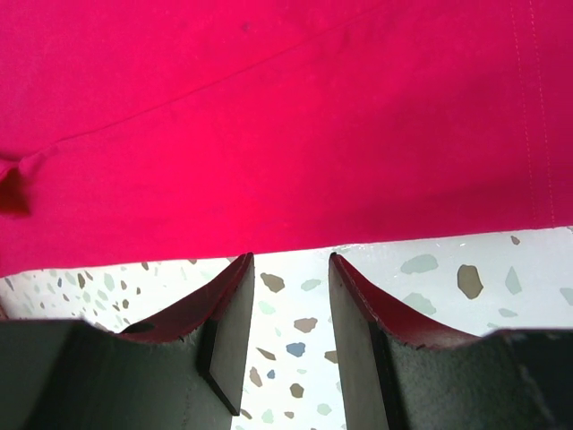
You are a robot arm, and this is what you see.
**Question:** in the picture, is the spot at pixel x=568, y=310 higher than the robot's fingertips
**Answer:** no

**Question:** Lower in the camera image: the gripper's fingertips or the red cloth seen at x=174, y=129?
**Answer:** the gripper's fingertips

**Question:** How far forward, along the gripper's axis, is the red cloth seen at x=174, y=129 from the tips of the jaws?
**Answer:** 0.124 m

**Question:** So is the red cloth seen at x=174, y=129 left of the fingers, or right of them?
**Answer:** left

